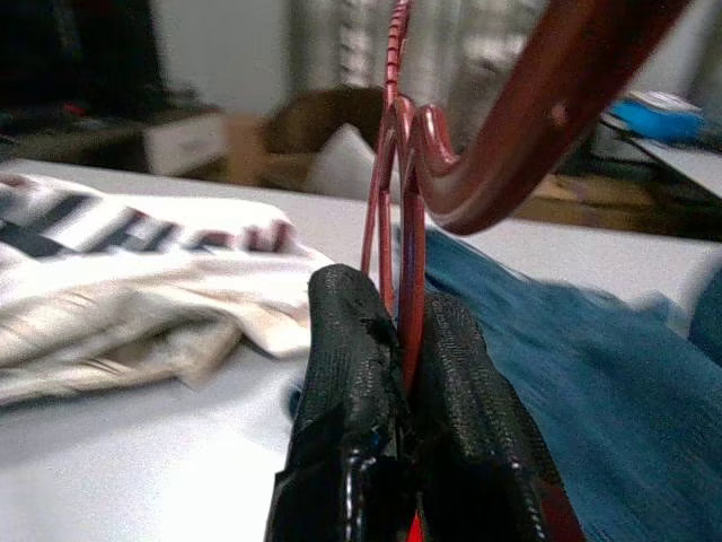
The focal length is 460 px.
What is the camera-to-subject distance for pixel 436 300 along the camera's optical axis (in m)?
0.084

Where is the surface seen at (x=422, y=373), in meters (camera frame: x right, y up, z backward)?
(0.010, -0.016, -0.071)

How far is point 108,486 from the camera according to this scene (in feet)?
0.861

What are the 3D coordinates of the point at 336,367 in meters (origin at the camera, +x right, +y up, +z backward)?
(-0.003, -0.014, -0.064)

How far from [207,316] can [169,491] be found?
0.426 ft

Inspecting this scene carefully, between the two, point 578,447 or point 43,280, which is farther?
point 43,280

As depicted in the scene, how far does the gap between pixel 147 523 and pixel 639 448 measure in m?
0.274

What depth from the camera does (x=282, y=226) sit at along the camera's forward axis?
1.454 feet

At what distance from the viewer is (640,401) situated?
0.901ft

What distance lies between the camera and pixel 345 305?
7.6 centimetres

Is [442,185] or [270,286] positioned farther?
[270,286]

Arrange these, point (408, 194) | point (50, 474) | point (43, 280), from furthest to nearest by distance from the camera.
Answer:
1. point (43, 280)
2. point (50, 474)
3. point (408, 194)

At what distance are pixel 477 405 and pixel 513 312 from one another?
1.298ft

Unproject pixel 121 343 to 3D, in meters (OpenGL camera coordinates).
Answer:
(-0.175, -0.054, -0.332)

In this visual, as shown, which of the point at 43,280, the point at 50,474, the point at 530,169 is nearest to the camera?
the point at 530,169

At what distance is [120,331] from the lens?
33.0 cm

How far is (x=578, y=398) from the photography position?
30.9cm

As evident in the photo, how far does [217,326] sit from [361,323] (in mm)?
307

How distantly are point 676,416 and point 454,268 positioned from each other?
10.37 inches

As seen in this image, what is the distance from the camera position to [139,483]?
265 millimetres

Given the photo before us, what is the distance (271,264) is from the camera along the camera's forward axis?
1.361ft

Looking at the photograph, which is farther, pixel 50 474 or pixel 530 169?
pixel 50 474

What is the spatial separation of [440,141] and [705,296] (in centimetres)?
30.8
